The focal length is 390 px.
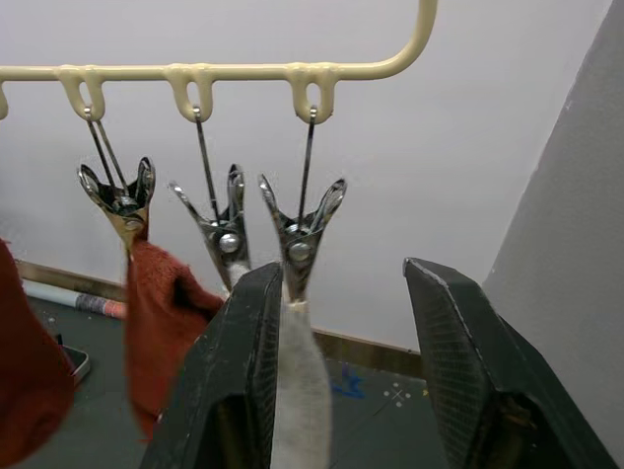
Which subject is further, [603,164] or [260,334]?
[603,164]

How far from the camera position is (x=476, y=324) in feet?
0.23

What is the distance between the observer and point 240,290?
0.268 ft

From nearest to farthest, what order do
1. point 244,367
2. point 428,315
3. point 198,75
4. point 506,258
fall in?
point 244,367 < point 428,315 < point 198,75 < point 506,258

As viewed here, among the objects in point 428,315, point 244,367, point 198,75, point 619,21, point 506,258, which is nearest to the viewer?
point 244,367

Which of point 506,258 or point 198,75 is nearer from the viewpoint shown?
point 198,75

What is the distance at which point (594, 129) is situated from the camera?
60.3cm

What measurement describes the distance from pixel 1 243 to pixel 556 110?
830 mm

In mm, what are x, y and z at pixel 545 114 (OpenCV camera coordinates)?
(440, -226, 713)

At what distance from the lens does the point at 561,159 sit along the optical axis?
26.51 inches

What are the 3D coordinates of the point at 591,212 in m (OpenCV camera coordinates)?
(0.445, -0.034, 0.602)

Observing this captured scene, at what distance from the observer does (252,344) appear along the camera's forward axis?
0.07m

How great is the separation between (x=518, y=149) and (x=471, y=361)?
811 millimetres

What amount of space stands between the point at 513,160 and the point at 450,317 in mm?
807

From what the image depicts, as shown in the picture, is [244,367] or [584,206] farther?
[584,206]

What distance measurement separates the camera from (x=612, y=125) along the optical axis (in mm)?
570

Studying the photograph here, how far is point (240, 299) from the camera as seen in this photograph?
78 millimetres

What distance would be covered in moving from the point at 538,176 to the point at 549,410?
79.6cm

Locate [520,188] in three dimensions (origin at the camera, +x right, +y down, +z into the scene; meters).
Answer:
(0.431, -0.095, 0.785)

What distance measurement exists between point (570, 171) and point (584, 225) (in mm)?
100

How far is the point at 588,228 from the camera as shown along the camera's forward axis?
607mm

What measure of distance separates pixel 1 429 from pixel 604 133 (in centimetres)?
79.3

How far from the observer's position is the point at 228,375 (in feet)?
0.20
